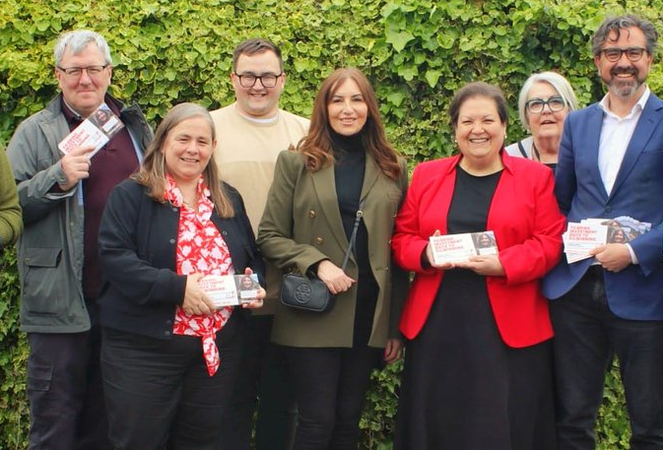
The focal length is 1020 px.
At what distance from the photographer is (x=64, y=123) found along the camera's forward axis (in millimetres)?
4505

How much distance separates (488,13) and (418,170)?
4.68 feet

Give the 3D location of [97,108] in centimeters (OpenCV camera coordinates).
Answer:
(-102, -51, 451)

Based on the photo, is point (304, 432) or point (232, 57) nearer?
point (304, 432)

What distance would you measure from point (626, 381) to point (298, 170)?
5.34ft

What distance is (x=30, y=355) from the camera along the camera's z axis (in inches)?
172

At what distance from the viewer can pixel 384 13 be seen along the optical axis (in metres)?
5.41

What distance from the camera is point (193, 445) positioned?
4.21 meters

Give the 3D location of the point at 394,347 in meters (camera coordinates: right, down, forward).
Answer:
(0.27, 0.53, 4.42)

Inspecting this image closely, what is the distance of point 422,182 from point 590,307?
0.88m

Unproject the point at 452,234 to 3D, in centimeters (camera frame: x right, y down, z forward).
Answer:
(49, 4, 418)

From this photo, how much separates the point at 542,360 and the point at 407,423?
64cm

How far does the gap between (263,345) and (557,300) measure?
53.6 inches

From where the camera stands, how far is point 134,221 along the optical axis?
408cm

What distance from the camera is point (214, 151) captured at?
4233mm

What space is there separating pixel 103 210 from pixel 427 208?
1343mm

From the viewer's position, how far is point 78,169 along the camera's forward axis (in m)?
4.19

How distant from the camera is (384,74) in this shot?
551cm

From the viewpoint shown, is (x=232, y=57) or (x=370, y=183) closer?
(x=370, y=183)

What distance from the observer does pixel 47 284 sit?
4.28m
